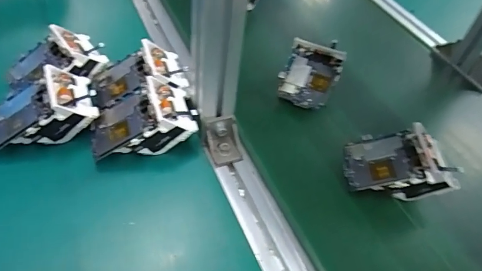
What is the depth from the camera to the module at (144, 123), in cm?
43.7
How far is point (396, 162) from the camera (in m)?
0.415
